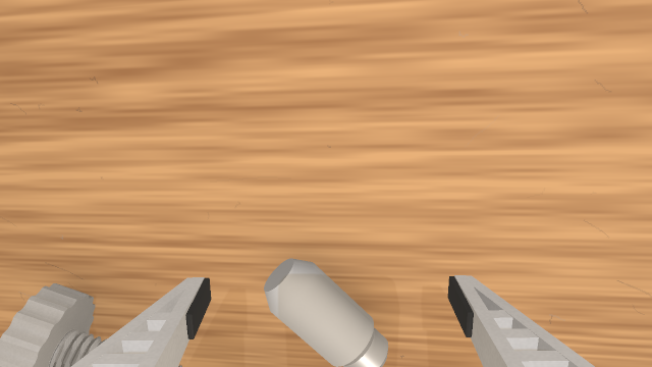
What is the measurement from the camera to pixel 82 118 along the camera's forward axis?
17.3 centimetres

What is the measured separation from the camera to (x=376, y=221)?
0.577ft

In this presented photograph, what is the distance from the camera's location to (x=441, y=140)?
15.8 cm

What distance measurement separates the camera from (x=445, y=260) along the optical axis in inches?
7.08

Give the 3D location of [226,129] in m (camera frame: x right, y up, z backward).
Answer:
(-0.034, 0.018, -0.167)

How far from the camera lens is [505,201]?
165 millimetres

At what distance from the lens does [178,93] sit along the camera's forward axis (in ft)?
0.534

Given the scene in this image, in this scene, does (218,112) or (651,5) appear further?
(218,112)

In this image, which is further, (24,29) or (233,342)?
(233,342)

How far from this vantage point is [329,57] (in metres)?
0.150

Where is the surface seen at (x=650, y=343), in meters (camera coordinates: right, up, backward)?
(0.122, -0.060, -0.185)

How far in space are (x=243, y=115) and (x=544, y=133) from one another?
0.315 feet

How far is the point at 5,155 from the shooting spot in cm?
18.5

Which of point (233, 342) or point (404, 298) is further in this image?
point (233, 342)

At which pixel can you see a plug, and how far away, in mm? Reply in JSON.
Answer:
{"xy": [324, 315], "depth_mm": 173}

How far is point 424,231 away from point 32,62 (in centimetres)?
14.6

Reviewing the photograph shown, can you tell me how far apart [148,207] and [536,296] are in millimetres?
150

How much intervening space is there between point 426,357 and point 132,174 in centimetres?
13.8
